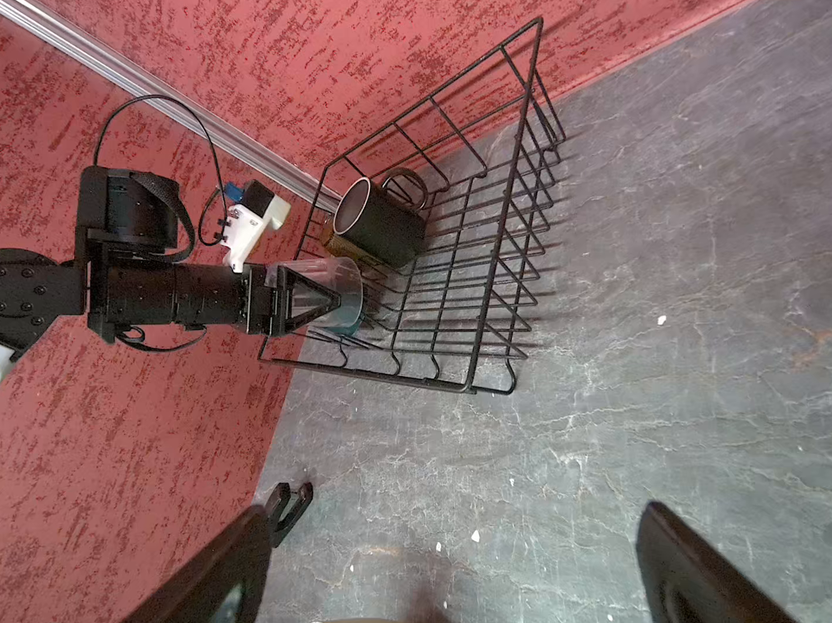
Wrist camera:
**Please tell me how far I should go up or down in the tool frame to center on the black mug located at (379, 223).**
5.0 centimeters down

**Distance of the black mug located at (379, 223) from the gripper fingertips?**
approximately 44.7 centimeters

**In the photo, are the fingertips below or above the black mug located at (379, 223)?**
below

